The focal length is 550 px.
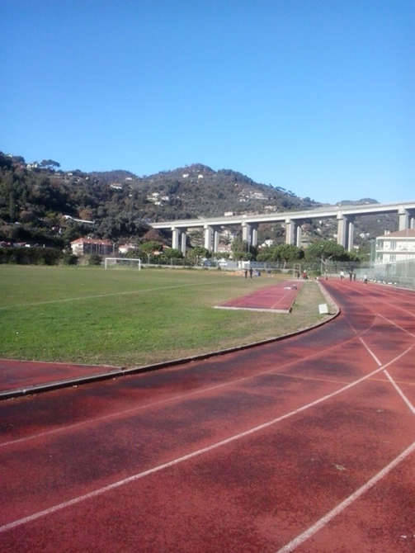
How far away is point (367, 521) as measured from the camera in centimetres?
429

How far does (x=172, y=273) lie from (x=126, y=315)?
5786 centimetres

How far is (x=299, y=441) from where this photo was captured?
6195 mm

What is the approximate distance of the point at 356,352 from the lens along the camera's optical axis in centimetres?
1306

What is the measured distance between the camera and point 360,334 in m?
16.7

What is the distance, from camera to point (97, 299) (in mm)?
26469

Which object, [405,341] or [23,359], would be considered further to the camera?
[405,341]

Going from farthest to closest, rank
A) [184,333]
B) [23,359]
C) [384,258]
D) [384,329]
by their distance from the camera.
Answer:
[384,258], [384,329], [184,333], [23,359]

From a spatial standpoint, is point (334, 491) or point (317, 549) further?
point (334, 491)

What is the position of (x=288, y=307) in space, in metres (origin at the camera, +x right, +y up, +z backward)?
(3.62, -1.39, -24.81)

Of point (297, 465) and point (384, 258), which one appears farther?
point (384, 258)

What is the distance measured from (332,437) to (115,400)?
3.11 metres

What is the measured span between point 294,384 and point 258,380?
2.12 ft

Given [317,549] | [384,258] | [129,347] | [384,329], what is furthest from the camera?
[384,258]

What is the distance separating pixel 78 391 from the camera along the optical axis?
831cm

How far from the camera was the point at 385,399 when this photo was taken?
8406mm

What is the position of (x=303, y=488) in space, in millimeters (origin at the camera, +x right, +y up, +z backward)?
(844, -1867, -4887)

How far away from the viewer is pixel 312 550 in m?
3.83

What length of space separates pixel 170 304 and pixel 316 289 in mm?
22775

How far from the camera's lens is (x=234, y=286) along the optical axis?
148ft

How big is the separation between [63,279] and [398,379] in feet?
123

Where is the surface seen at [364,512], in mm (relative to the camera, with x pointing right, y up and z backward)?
(1260, -1894, -4453)

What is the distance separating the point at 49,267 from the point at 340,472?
245 feet
